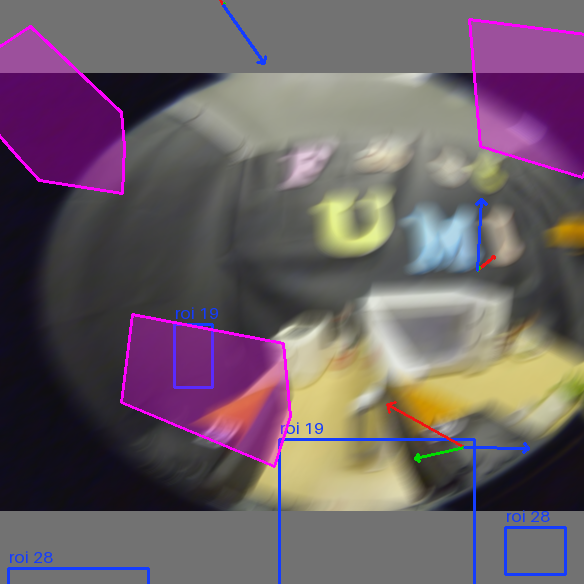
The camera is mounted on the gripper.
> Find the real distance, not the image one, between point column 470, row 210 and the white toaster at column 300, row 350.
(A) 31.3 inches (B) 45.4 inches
(B)
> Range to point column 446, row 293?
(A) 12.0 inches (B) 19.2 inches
(B)
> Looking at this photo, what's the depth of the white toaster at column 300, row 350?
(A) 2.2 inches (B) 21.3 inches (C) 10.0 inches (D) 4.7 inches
(B)
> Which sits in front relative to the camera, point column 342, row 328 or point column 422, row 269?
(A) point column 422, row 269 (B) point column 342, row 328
(B)
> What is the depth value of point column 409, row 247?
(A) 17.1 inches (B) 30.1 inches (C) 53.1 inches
(B)
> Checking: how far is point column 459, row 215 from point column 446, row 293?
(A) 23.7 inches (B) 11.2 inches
(A)
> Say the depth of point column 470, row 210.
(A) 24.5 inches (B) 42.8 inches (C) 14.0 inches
(A)
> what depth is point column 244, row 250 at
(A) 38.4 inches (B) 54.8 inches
(A)
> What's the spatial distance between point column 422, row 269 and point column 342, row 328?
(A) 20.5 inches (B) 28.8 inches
(A)
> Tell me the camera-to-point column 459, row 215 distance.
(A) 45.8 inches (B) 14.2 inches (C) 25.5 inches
(C)
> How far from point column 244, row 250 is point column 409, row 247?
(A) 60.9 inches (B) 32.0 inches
(B)
